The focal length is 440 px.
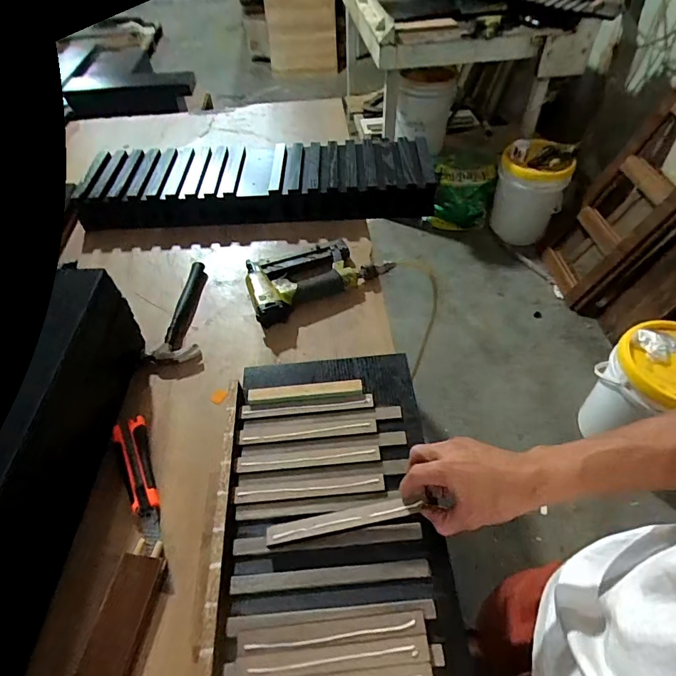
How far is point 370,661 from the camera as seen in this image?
0.399 meters

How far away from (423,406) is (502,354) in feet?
1.423

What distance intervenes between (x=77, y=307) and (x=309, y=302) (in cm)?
32.1

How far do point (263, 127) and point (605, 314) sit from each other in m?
1.586

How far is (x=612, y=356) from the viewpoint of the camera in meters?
1.330

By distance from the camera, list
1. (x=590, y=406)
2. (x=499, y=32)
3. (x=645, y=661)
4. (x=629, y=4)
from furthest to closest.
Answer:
(x=629, y=4) > (x=499, y=32) > (x=590, y=406) > (x=645, y=661)

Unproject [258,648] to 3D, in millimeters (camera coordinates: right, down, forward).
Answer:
(-74, 288, 412)

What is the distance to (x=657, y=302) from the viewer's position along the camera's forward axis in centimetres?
168.1

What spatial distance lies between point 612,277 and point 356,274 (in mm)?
1552

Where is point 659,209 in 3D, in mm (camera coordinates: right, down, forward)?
(1187, -474, 1634)

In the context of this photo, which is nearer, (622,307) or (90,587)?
(90,587)

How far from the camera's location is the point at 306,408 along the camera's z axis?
0.577 meters

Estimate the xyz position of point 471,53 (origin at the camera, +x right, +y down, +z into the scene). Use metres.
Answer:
(0.545, -1.160, 1.806)

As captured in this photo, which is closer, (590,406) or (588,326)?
(590,406)

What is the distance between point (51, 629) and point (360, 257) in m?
0.649

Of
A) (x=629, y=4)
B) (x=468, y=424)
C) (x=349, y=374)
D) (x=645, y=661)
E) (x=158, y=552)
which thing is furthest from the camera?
(x=629, y=4)

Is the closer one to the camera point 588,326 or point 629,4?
point 588,326

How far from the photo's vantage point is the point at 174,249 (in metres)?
0.830

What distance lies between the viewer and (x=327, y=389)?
1.906 ft

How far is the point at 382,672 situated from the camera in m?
0.393

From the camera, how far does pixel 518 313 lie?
6.449 ft

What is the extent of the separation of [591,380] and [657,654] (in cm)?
158.7

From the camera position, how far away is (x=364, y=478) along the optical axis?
512 mm
